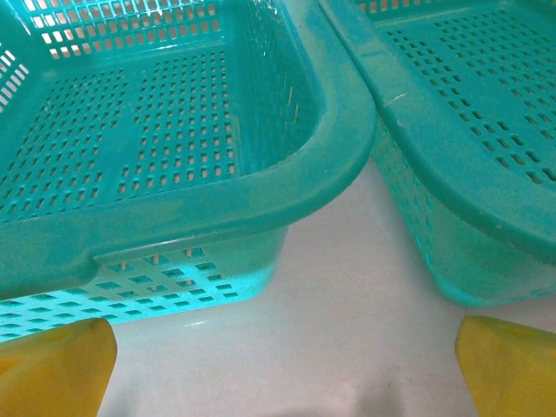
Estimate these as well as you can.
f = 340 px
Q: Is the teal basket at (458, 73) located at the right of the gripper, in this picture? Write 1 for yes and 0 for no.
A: 1
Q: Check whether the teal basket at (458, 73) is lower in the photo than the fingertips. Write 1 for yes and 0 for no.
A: 0
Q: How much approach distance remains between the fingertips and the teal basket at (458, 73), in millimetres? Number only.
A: 210
